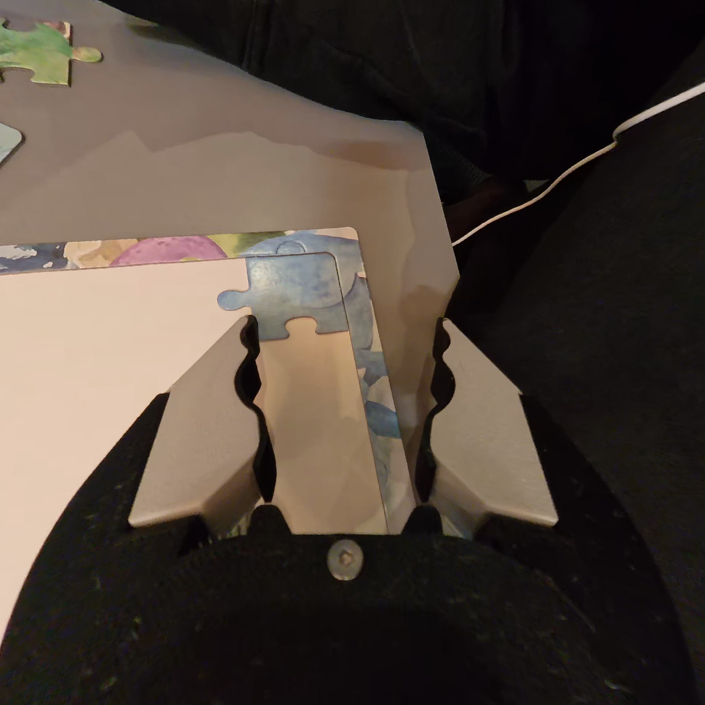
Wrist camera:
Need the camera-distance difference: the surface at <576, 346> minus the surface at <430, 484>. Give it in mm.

48 millimeters.

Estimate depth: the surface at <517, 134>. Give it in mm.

203 millimeters.

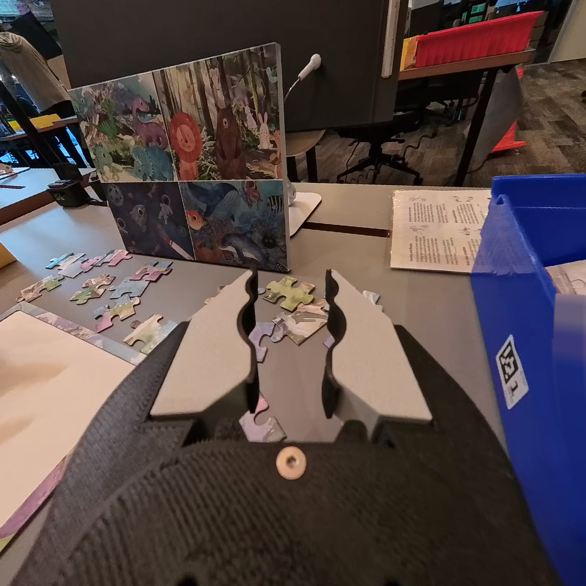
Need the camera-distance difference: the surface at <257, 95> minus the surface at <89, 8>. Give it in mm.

-73 millimeters.

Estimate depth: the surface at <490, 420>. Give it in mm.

172 millimeters.

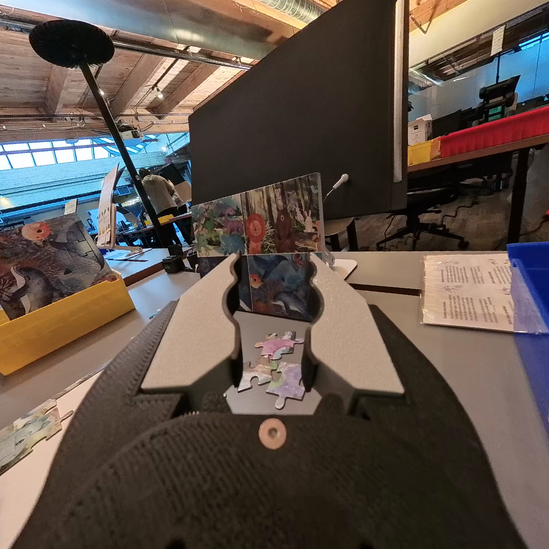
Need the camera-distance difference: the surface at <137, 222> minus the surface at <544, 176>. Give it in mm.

3014 millimeters.

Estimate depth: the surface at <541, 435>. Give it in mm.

170 millimeters.

